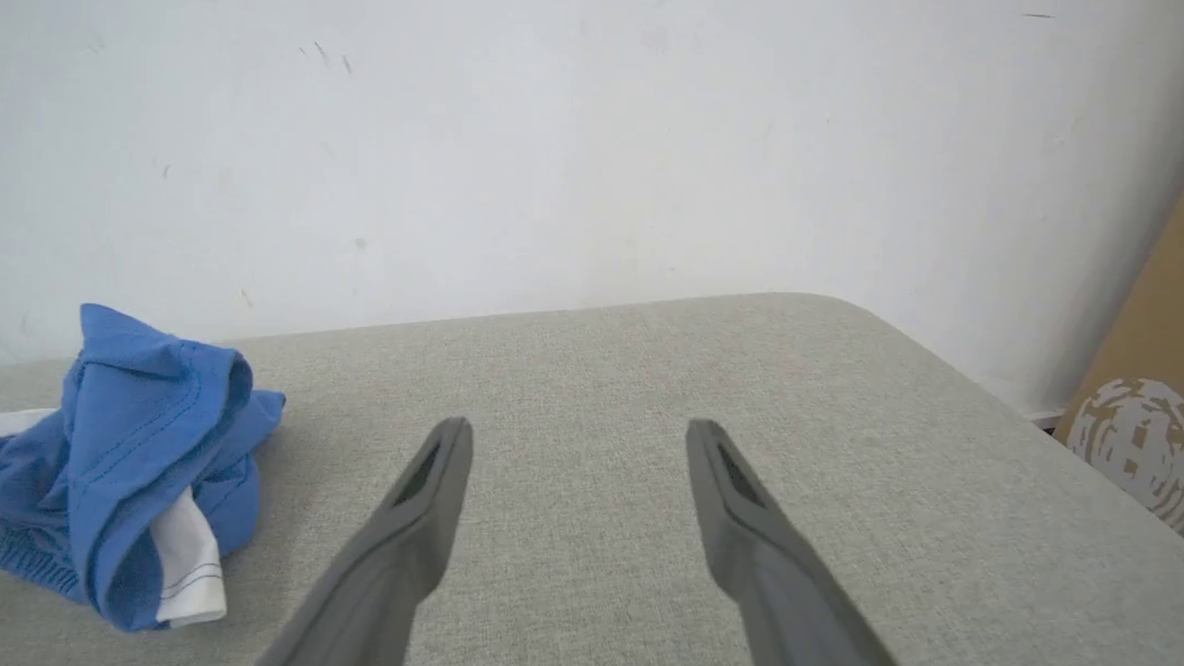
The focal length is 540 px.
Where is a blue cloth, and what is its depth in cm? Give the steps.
Location: (59, 491)
Opposite edges: (31, 581), (154, 331)
Span in pixels = √((154 − 31)² + (581 − 331)²) = 279 px
Physical span ≈ 10.8 cm
Depth = focal length × physical span / span in pixels = 540 × 10.8 / 279 = 20.9 cm
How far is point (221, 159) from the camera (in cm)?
46.9
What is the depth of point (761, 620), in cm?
7.5
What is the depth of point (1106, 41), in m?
0.493
